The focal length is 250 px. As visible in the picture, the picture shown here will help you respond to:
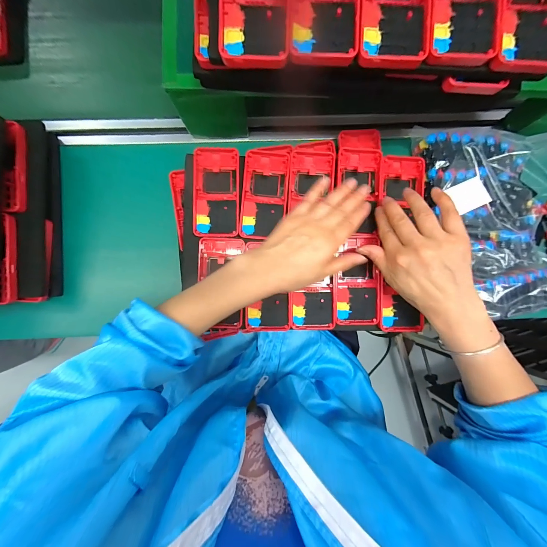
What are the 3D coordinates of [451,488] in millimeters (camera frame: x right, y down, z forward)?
(167, 201, 232)

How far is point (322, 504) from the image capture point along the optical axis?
178 millimetres

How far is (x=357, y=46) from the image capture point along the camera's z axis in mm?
223

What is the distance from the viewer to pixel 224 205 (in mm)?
342

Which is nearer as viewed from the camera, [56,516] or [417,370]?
[56,516]

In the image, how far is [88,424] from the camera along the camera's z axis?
21.5cm

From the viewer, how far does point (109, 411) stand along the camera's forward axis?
224 millimetres

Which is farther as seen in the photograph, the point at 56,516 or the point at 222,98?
the point at 222,98

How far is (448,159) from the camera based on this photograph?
14.05 inches

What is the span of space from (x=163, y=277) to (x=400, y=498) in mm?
526

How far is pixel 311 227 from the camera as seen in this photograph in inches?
11.04

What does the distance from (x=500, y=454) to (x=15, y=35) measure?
2.968 ft

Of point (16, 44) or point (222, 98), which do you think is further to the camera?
point (16, 44)

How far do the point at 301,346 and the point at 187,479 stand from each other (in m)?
0.252

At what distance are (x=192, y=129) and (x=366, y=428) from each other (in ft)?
1.563

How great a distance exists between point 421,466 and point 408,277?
197 mm

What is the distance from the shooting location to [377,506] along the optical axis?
207 millimetres

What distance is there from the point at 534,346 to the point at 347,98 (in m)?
0.860

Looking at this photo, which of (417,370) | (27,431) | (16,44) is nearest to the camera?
(27,431)

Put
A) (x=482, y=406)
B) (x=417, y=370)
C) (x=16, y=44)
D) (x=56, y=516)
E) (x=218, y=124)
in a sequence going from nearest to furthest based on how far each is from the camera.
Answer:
(x=56, y=516) < (x=482, y=406) < (x=218, y=124) < (x=16, y=44) < (x=417, y=370)

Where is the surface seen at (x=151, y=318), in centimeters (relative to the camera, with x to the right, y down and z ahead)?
(-13.4, 5.0, 27.2)

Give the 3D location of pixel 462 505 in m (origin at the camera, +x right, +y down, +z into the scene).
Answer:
(0.165, 0.202, 0.216)

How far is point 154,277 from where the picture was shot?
1.761 feet
